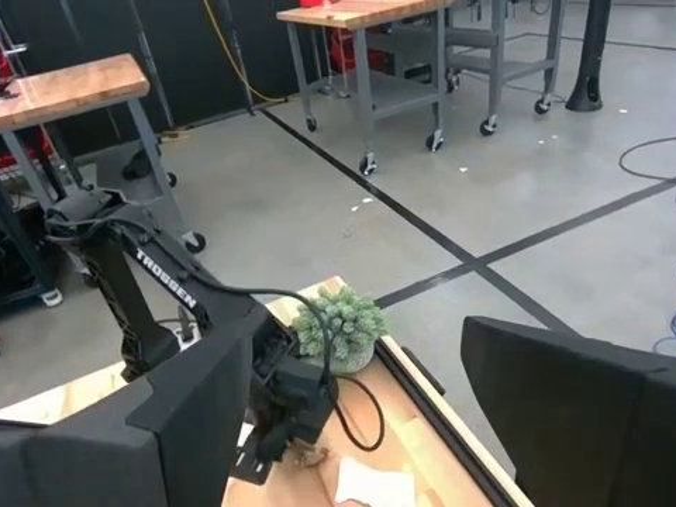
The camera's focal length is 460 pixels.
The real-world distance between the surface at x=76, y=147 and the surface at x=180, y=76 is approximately 1.30 metres.
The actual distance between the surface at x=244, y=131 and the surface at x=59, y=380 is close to 3.06 metres.
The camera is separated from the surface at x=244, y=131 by 4.41 metres.
